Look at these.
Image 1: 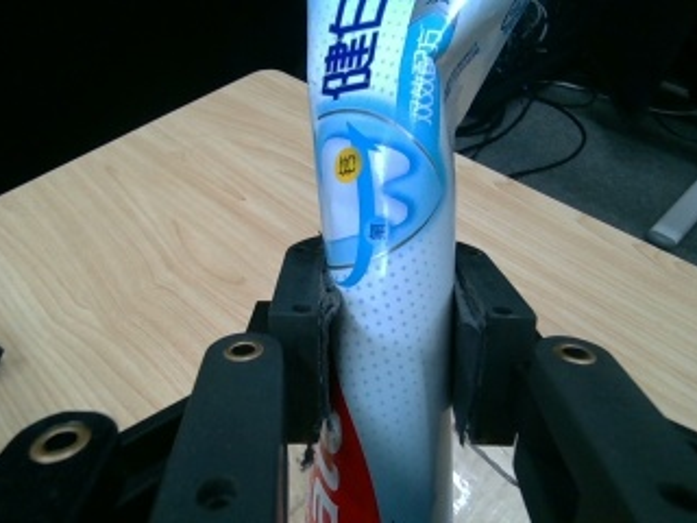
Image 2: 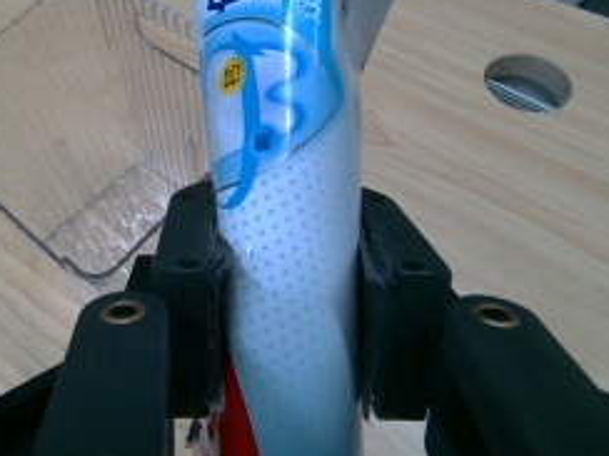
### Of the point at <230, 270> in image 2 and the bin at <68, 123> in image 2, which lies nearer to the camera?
The point at <230, 270> in image 2.

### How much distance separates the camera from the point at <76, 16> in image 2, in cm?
20.9 cm.

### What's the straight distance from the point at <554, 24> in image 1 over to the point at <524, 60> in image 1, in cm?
16.0 cm.

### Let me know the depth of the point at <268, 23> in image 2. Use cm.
8.3 cm.

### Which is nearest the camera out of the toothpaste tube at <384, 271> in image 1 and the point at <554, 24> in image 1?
The toothpaste tube at <384, 271> in image 1.

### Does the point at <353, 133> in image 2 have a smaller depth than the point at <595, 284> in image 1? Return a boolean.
True

